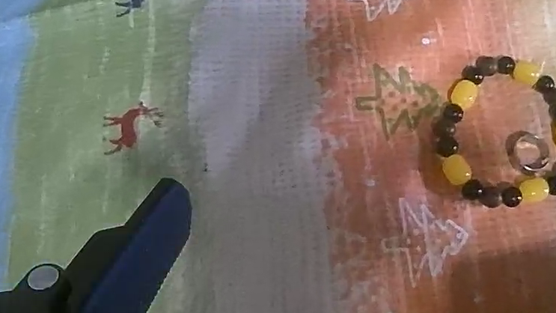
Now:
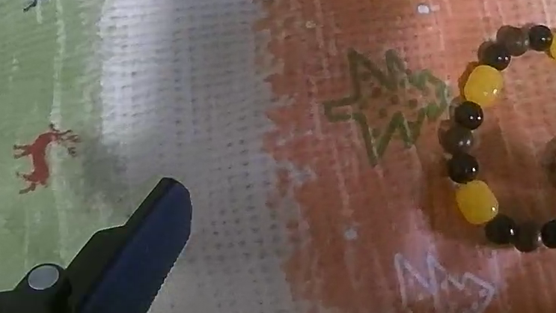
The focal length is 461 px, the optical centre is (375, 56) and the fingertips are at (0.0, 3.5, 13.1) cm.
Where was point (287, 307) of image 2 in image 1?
[322, 232]
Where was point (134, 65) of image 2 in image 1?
[215, 64]
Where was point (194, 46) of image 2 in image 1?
[262, 54]
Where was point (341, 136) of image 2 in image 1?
[366, 120]
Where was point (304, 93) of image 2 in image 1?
[342, 91]
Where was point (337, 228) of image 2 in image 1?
[361, 178]
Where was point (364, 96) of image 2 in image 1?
[383, 95]
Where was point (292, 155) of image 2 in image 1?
[332, 130]
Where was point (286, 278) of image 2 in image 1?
[324, 211]
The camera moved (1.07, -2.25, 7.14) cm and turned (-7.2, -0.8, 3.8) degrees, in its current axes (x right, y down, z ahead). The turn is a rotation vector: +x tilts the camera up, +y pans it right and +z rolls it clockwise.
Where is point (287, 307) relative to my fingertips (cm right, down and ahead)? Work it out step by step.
In image 1: (322, 232)
Lens distortion: too large to triangulate
Estimated depth ≈ 12.4 cm
Right of the camera ≈ -2.7 cm
Down from the camera ≈ 7.7 cm
From the fingertips = (right, down, depth) − fingertips = (-2.7, 7.7, 12.4) − (0.0, 3.5, 13.1) = (-2.7, 4.2, -0.7) cm
Would closing now pinch that exact spot? no
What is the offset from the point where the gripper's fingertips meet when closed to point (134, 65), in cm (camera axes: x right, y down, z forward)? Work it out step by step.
In image 1: (215, 64)
Lens distortion: too large to triangulate
Estimated depth ≈ 15.5 cm
Right of the camera ≈ -9.0 cm
Down from the camera ≈ 0.3 cm
From the fingertips = (right, down, depth) − fingertips = (-9.0, 0.3, 15.5) − (0.0, 3.5, 13.1) = (-9.0, -3.2, 2.4) cm
Would closing now pinch that exact spot? no
